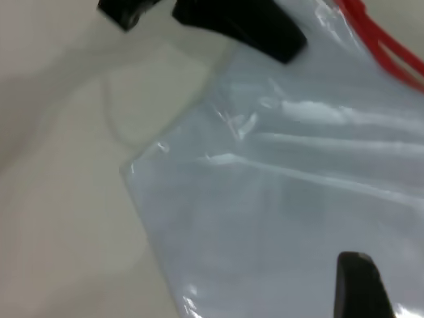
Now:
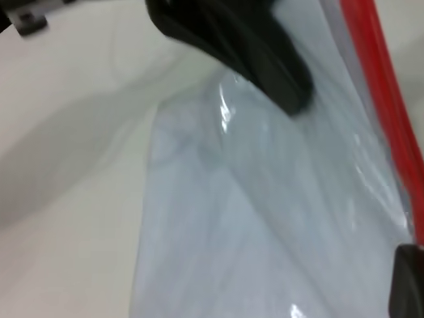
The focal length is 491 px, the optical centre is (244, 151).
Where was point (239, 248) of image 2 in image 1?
[188, 220]
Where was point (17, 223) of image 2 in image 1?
out of view
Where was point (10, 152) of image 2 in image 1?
out of view
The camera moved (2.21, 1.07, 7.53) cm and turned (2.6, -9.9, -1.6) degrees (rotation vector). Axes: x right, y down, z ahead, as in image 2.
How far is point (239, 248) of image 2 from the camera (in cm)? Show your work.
Match in image 1: (188, 220)
Lens distortion: small
Without the rotation = (188, 220) rotated by (-2.6, 9.9, 1.6) degrees = (271, 242)
Shift in x = 271 − 239 = 32 px
Pixels from centre = 271 − 244 = 27 px
Depth = (focal length × move right − pixels from centre × move ahead) ÷ shift = (491 × 2.21 − 27 × 7.53) ÷ 32 = (1085.11 − 203.31) ÷ 32 = 881.8 ÷ 32 = 27.6 cm
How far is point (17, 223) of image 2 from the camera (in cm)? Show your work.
Match in image 1: out of view, so can't triangulate
Depth by eye ≈ 38.6 cm
